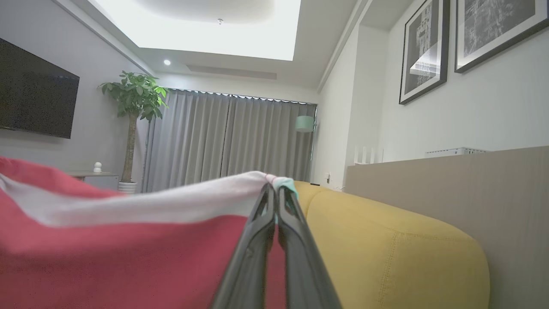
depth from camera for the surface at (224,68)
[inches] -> around 137.4 inches
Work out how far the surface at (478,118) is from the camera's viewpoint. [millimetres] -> around 900 millimetres
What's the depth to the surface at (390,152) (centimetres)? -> around 161.3 centimetres
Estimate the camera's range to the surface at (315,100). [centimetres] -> around 370.5 centimetres
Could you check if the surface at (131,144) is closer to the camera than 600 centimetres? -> yes
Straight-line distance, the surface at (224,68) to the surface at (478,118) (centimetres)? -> around 345.2 centimetres
